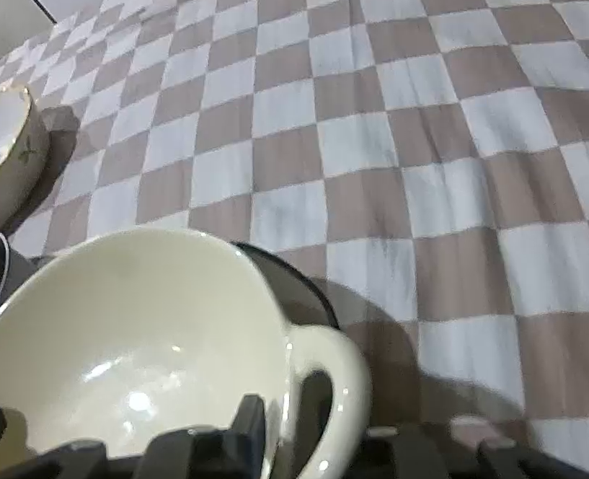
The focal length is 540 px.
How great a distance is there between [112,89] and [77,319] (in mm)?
257

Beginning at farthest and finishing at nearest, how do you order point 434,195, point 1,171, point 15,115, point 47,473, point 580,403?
point 15,115, point 1,171, point 434,195, point 580,403, point 47,473

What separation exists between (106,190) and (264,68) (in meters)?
0.13

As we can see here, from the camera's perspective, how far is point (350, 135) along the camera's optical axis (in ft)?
0.89

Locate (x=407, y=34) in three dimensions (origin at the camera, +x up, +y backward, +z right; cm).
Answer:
(12.1, -29.7, 6.6)

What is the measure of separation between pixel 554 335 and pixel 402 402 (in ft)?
0.20

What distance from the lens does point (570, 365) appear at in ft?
0.56

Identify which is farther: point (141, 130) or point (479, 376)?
point (141, 130)

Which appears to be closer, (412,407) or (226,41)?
(412,407)

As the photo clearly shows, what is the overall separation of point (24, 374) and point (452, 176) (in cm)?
20.3

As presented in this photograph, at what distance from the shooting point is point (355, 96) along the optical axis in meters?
0.28

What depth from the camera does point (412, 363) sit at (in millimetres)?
193

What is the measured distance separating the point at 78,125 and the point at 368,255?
0.28 m

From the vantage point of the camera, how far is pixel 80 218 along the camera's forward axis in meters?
0.33

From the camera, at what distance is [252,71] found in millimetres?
334

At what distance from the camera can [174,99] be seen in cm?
35.3

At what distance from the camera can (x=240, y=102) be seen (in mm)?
321

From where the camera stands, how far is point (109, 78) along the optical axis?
41.5 cm

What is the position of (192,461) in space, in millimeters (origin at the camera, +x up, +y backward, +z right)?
(-38, -85, -17)

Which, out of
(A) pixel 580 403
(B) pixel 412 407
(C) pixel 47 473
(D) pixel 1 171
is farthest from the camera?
(D) pixel 1 171

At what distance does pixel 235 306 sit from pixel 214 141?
0.535ft

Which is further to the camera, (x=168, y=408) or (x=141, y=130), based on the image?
(x=141, y=130)

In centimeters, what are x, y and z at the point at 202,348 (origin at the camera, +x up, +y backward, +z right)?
(-3.8, -18.5, -3.2)
